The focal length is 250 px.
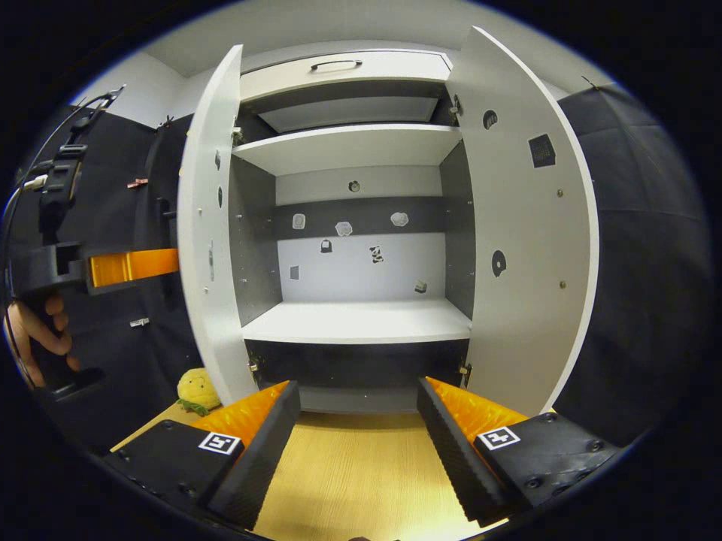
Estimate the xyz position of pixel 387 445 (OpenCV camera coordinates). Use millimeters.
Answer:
(69, 478, 432)

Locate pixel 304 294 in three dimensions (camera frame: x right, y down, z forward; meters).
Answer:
(-0.179, 0.089, 0.753)

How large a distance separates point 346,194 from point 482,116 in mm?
490

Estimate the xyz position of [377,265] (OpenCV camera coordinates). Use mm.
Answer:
(52, -17, 735)

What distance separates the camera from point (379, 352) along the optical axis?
72.5cm

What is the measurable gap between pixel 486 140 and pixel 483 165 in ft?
0.170

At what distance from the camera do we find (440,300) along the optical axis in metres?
0.698

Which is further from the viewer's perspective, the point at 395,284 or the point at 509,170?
the point at 395,284

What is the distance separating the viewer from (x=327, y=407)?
47.4 centimetres

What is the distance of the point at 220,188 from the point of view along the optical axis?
0.398 m

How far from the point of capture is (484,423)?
0.081 meters

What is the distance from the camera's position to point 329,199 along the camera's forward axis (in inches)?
27.70

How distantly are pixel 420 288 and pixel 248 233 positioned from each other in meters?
0.532

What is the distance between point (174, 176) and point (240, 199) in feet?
1.936

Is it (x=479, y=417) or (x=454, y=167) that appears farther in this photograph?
(x=454, y=167)

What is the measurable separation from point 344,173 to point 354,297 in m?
0.440

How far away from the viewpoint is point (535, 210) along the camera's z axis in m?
0.215

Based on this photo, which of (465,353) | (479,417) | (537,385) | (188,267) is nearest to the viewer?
(479,417)

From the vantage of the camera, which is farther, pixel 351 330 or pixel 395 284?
pixel 395 284

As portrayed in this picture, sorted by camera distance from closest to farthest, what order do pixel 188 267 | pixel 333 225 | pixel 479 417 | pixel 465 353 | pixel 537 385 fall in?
pixel 479 417 → pixel 537 385 → pixel 188 267 → pixel 465 353 → pixel 333 225

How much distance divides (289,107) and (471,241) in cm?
62.1

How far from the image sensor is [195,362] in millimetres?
891

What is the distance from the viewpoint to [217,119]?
320mm
